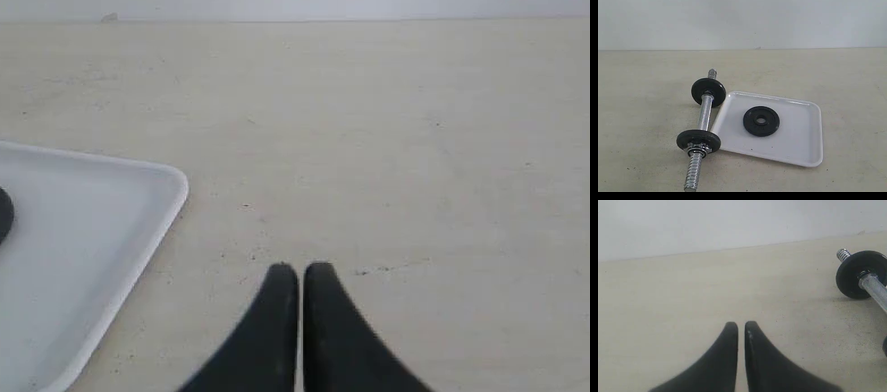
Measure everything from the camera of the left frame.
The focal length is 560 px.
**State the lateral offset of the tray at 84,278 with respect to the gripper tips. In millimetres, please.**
134 to the left

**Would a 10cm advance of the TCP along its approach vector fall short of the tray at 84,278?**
yes

